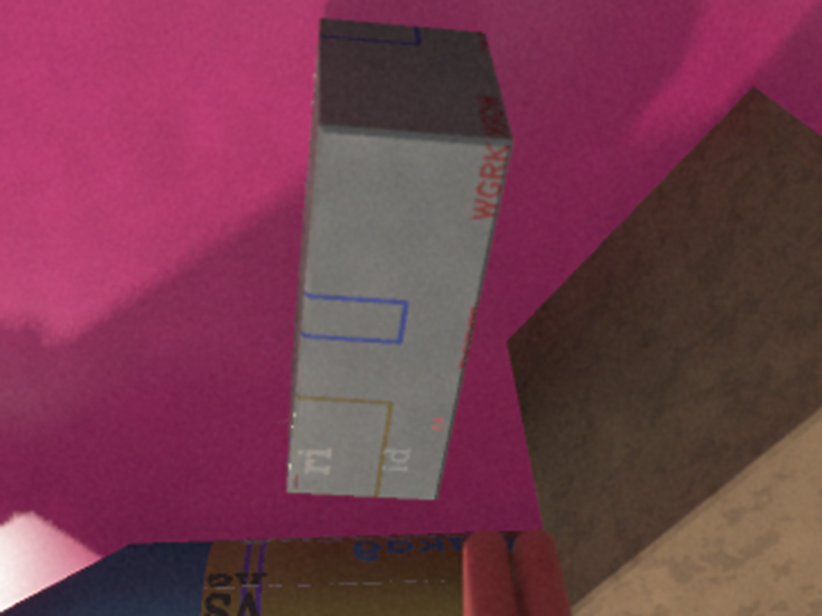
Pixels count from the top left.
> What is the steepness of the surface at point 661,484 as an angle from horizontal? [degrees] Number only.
90
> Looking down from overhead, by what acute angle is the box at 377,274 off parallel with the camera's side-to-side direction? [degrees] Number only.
83
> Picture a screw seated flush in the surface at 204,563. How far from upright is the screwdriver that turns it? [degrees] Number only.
72
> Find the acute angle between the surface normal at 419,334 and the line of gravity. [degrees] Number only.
0
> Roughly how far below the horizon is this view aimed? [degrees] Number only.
53
